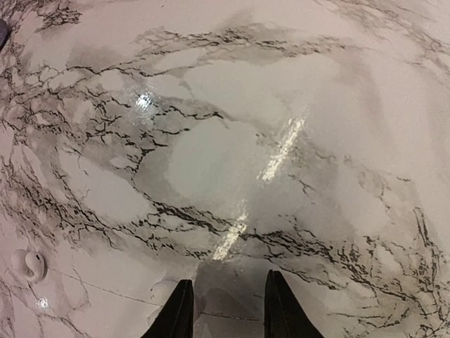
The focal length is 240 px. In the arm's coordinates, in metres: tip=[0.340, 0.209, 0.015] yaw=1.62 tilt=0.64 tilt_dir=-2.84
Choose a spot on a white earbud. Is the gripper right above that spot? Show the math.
White earbud: at (27, 263)
Spot straight below the gripper: (224, 285)
Error right in the picture ≈ -0.125 m
Error up in the picture ≈ -0.004 m
Picture right, in the arm's axes = (cos(yaw), sin(yaw)) = (cos(1.62), sin(1.62)) = (-0.049, 0.999)
Picture up, in the arm's axes = (-sin(yaw), cos(yaw)) = (-0.999, -0.049)
Move = error right × picture right + error up × picture up = -0.125 × (-0.049, 0.999) + (-0.004) × (-0.999, -0.049) = (0.010, -0.125) m
New position = tip + move = (0.340, 0.209) + (0.010, -0.125) = (0.350, 0.084) m
Length of the move = √(0.010² + (-0.125)²) = 0.125 m
Lined up (within 0.02 m)? 0.125 ≥ 0.02, so no
